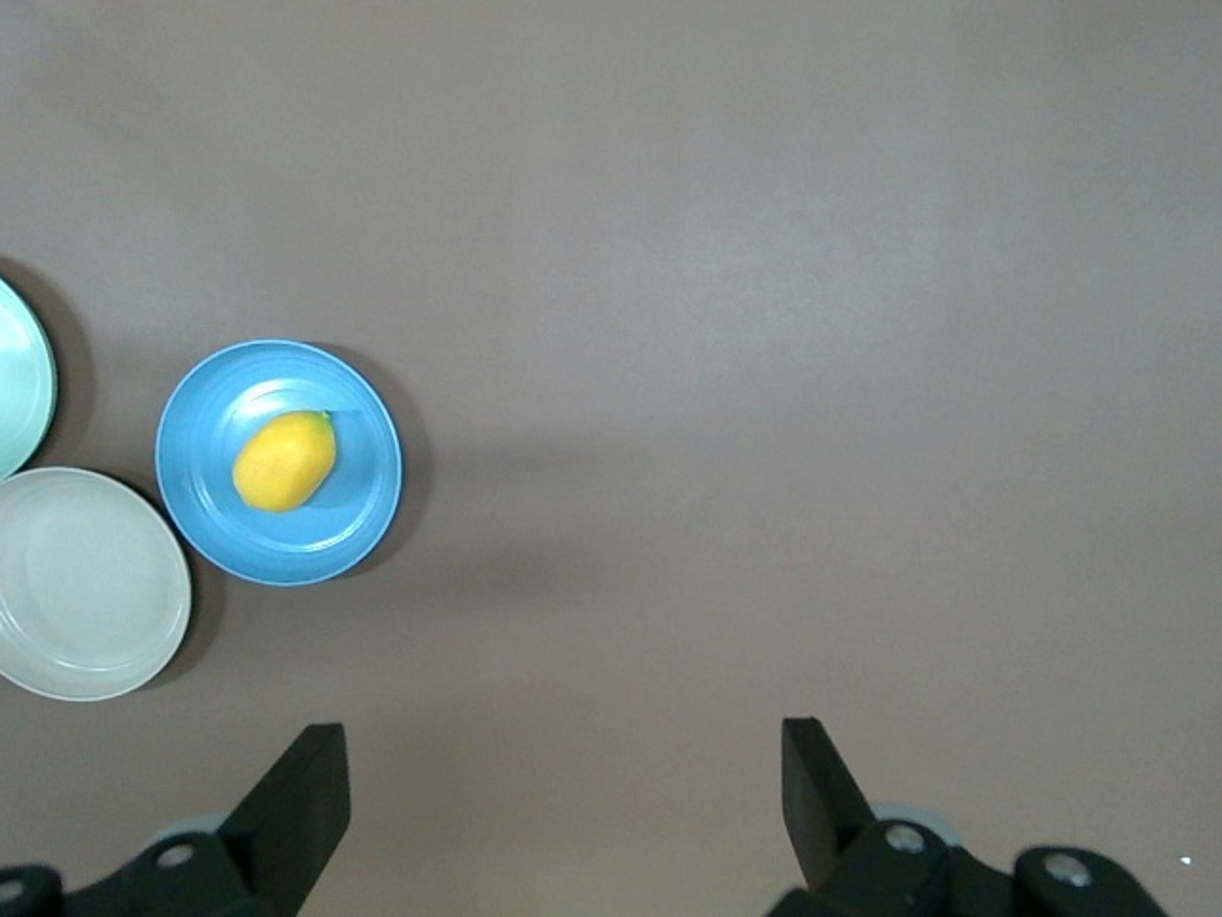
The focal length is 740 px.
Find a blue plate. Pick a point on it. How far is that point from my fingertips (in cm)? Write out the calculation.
Where the fingertips would meet: pixel (567, 730), depth ≈ 16.4 cm
Blue plate: pixel (256, 381), depth ≈ 57.8 cm
Ahead = object depth - fingertip depth = 57.8 - 16.4 = 41.4 cm
Right of the fingertips ≈ -27.1 cm
Down from the fingertips ≈ -12.3 cm
Distance = √(ahead² + right² + down²) = √(41.4² + (-27.1)² + (-12.3)²) = 51.0 cm
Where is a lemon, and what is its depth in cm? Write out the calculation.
Location: (287, 459)
Edge pixels: (245, 501), (328, 419)
Apparent size = √((328 - 245)² + (501 - 419)²) = 117 px
Real size ≈ 8.4 cm
Distance = focal length × real size / apparent size = 740 × 8.4 / 117 = 53.1 cm
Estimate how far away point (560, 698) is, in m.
0.61
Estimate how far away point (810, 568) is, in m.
0.59
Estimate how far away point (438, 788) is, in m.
0.62
